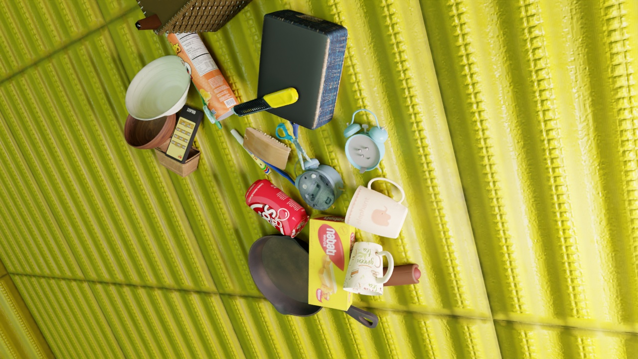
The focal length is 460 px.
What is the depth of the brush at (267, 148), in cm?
100.0
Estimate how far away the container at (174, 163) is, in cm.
116.8
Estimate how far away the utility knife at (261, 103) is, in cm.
87.8
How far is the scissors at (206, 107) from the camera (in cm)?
102.7
